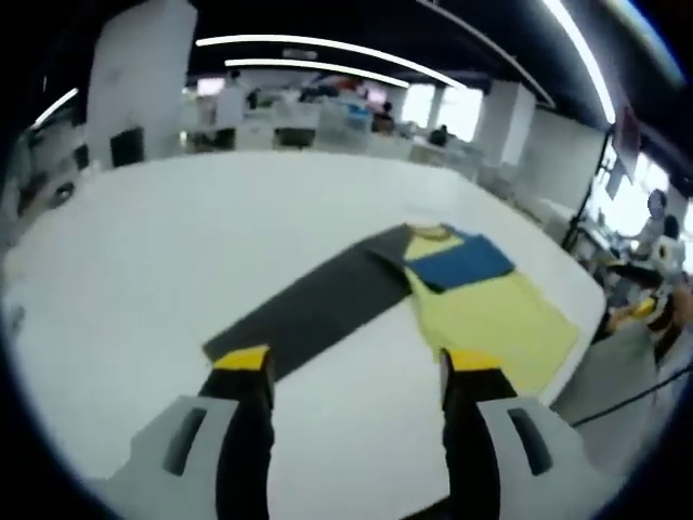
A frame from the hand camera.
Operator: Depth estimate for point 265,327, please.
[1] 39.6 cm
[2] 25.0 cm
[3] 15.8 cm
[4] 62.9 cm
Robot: 2
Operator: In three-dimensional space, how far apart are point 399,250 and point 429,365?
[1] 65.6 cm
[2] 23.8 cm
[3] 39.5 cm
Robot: 2
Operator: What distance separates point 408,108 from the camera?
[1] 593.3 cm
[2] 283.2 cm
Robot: 1
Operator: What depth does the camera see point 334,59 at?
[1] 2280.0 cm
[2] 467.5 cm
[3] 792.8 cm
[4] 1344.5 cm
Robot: 2
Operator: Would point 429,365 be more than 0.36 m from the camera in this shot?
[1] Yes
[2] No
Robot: 2
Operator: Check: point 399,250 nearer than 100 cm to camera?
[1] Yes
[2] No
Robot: 1
